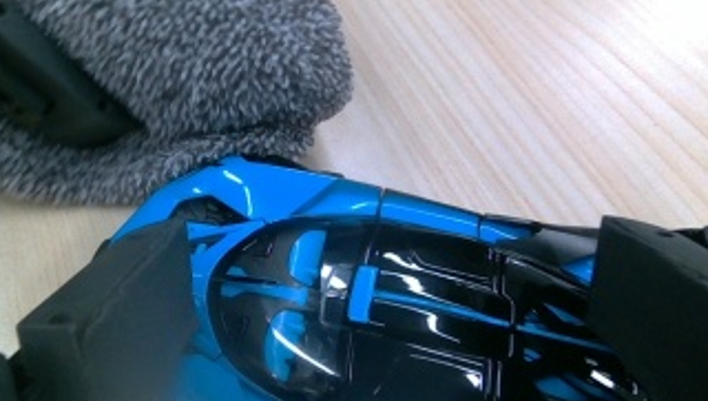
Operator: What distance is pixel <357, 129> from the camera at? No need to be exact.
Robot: From the viewpoint of this photo, pixel <357, 129> is 6 inches away.
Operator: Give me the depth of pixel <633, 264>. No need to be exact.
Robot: Pixel <633, 264> is at a depth of 3 inches.
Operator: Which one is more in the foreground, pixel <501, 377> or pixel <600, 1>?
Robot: Of pixel <501, 377> and pixel <600, 1>, the shallower in depth is pixel <501, 377>.
